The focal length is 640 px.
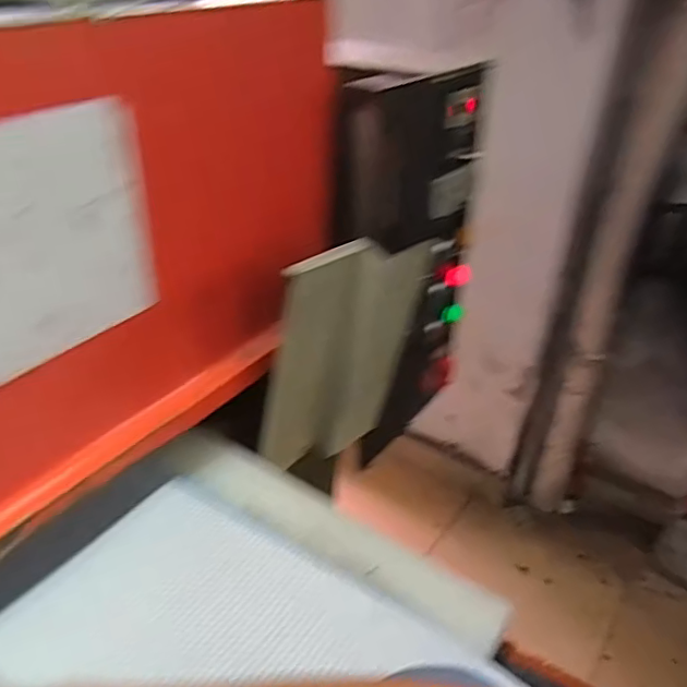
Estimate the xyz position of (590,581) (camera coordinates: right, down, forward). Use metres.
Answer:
(0.708, 0.683, 1.846)

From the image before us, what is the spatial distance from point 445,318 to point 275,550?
1.616ft

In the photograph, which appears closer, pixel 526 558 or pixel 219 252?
pixel 219 252

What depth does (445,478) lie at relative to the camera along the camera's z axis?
1.982 m

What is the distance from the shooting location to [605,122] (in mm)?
1381

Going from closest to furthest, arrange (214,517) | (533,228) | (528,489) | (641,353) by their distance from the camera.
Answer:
(214,517) < (533,228) < (641,353) < (528,489)

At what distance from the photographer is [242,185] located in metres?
0.648

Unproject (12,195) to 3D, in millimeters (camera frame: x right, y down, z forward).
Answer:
(-213, -95, 415)

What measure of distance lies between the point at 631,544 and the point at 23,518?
198.3 cm

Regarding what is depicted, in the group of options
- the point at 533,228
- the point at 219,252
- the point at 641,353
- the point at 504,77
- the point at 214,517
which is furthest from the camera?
the point at 641,353

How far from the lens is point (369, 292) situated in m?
0.655

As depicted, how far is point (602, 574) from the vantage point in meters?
1.977

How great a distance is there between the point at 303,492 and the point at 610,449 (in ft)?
5.139

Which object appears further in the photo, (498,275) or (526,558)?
(526,558)

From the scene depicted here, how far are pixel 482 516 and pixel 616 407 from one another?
1.681 ft

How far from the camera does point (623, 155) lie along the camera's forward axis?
4.630ft

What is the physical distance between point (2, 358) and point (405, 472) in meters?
1.625

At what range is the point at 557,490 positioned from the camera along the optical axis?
2.051 m

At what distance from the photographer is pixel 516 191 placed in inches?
59.98

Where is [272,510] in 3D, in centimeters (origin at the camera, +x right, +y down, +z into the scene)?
(-7.0, 16.4, 63.2)

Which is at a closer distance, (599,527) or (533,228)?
(533,228)

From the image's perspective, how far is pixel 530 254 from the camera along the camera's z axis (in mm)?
1600

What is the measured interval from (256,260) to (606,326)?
4.101 ft
